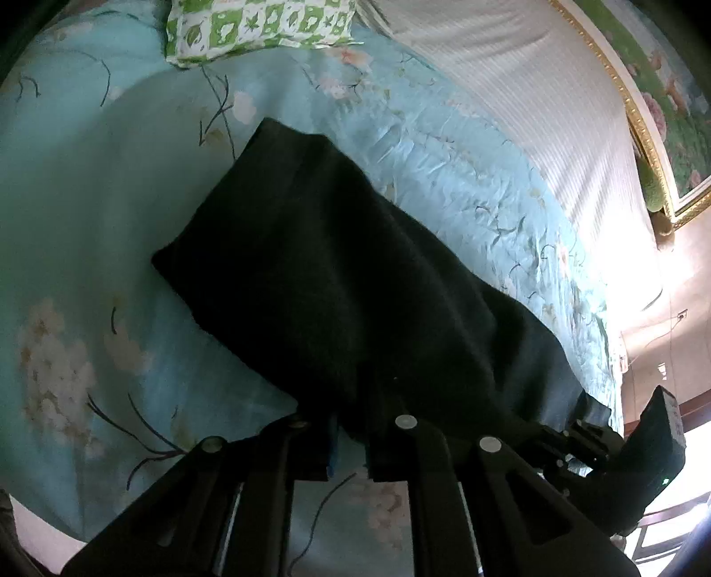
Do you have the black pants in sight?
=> yes
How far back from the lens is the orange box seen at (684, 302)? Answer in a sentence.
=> I can't tell, because I don't see any orange box.
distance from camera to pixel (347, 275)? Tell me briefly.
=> Close to 142 mm.
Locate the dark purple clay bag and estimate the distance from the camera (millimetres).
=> I can't find the dark purple clay bag in this picture.
